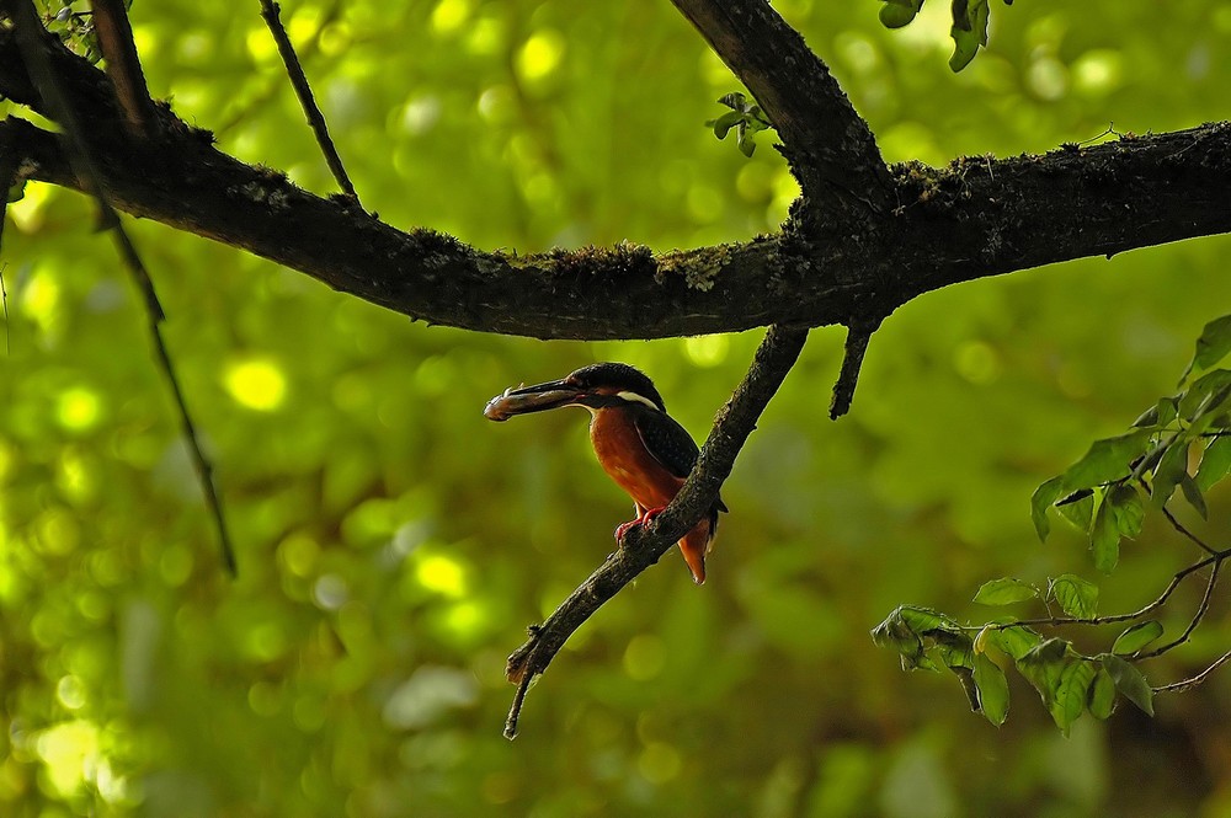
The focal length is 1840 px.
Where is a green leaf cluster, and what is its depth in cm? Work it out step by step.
Pixel: (1024, 653)
Endpoints: (872, 631), (1147, 683)
Size in the image = √((1147 - 872)² + (683 - 631)²) = 280 px
True size ≈ 12.1 cm
Distance from the camera = focal length × true size / size in the image = 1840 × 12.1 / 280 = 79.5 cm
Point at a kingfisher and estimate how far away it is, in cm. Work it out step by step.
Pixel: (625, 443)
Endpoints: (559, 379), (714, 532)
Size in the image = √((714 - 559)² + (532 - 379)²) = 218 px
True size ≈ 11.8 cm
Distance from the camera = focal length × true size / size in the image = 1840 × 11.8 / 218 = 99.6 cm
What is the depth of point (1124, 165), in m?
0.799
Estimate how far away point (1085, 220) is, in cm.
79.5
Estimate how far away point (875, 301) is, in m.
0.798
